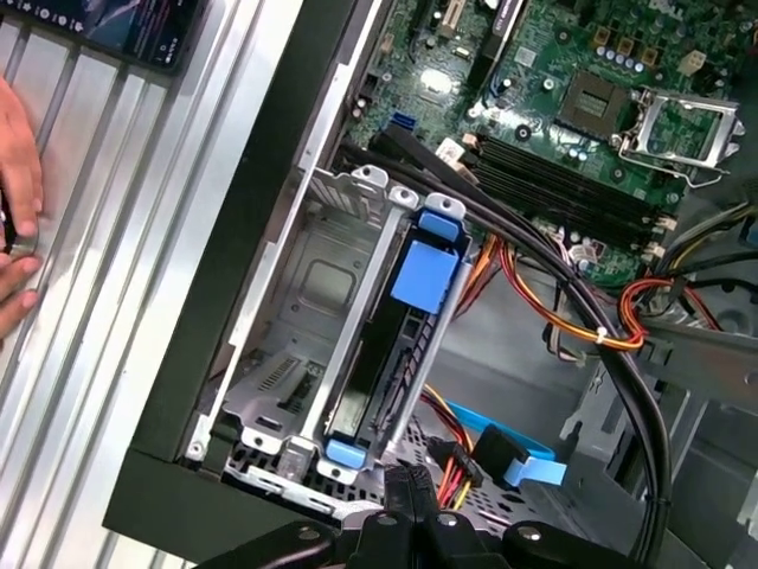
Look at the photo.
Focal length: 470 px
Moving rightward in the image from the phone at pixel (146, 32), is the gripper heading away from or toward the processor chip at pixel (593, 103)?
toward
If this photo were rotated 180 degrees, would the processor chip at pixel (593, 103) end up to the left or right of the phone?
left
